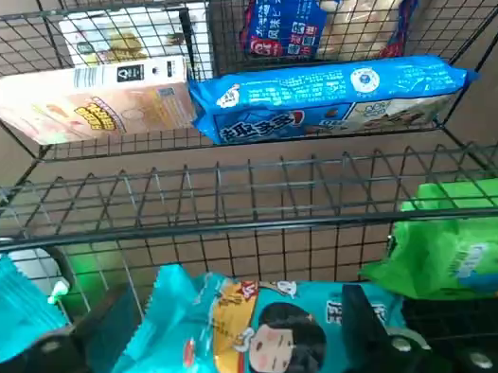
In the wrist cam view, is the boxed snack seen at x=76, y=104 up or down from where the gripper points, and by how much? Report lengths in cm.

8.3 up

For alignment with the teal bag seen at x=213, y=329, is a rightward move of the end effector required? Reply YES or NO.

NO

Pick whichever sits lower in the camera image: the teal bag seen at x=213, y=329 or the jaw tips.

the teal bag seen at x=213, y=329

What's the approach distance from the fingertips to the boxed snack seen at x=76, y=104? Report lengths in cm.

14.3

